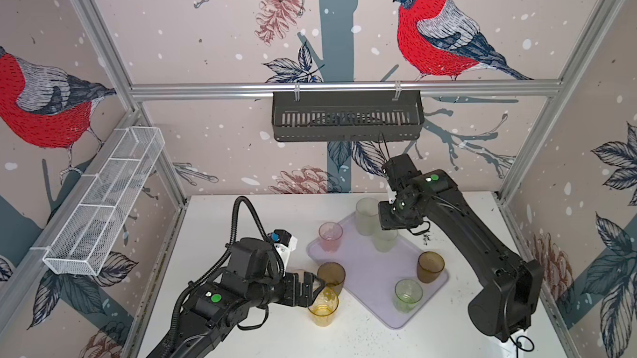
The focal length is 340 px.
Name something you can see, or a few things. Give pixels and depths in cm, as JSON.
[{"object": "rose pink glass", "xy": [329, 233], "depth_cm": 108.2}, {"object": "brown textured glass", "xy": [430, 264], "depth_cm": 99.6}, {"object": "bright green glass", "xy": [407, 294], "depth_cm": 96.3}, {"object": "lilac plastic tray", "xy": [371, 270], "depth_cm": 100.5}]
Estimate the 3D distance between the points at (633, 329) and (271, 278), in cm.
78.7
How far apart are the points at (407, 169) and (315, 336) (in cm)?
49.8
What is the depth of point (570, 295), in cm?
94.1
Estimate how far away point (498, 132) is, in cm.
107.4
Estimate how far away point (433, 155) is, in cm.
115.1
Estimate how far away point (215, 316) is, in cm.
50.5
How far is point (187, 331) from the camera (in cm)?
48.6
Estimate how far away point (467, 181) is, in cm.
121.6
